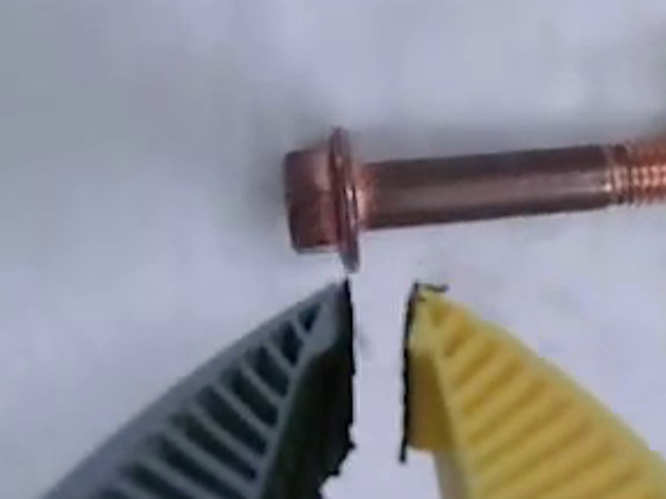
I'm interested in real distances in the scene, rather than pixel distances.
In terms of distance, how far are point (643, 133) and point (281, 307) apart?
6.2 centimetres

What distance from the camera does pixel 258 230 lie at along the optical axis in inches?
6.42

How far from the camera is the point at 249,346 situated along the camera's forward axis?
0.117 m

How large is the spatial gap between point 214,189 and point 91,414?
4.2cm

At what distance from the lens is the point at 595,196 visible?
151mm

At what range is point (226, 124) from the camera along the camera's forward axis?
0.520 ft

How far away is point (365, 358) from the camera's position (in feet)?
0.555

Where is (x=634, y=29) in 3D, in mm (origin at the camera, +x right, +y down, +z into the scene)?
(45, -33, 152)

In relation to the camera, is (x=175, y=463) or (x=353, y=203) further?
(x=353, y=203)

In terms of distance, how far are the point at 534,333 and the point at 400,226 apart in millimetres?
30

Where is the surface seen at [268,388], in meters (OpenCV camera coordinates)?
(-0.007, 0.014, 0.110)

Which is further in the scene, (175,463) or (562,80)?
(562,80)

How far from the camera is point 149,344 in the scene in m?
0.169

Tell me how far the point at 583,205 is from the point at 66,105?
0.078 meters

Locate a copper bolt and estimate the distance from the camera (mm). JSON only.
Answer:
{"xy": [546, 175], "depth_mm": 151}

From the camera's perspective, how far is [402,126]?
158mm

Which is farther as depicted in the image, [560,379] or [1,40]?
[1,40]

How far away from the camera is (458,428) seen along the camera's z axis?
4.20 inches
